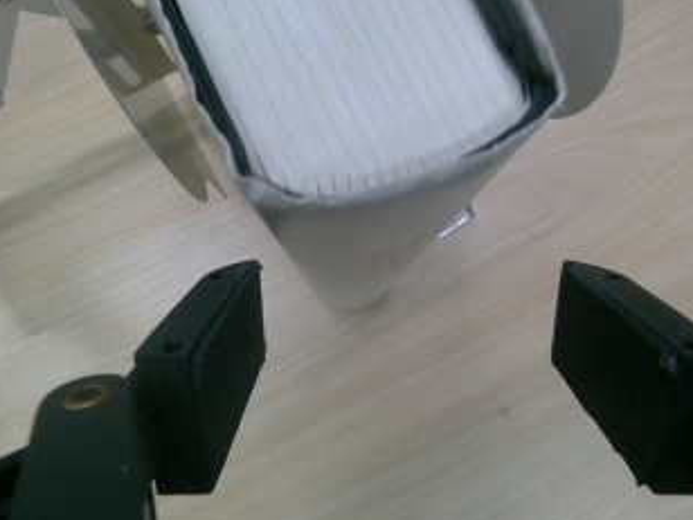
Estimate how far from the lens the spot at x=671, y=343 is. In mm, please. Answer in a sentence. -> Along the camera's viewing axis, the spot at x=671, y=343 is 69 mm out.
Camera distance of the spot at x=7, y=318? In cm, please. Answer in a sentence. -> The distance from the camera to the spot at x=7, y=318 is 26.1 cm.
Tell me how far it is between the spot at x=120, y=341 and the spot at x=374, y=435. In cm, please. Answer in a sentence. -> As the crow flies, the spot at x=120, y=341 to the spot at x=374, y=435 is 14.2 cm.
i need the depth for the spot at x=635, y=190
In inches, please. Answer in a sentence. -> Measured from the camera, the spot at x=635, y=190 is 10.9 in away.
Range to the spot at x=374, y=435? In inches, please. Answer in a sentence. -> The spot at x=374, y=435 sits 9.9 in from the camera.
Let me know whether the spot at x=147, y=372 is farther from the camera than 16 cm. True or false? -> False
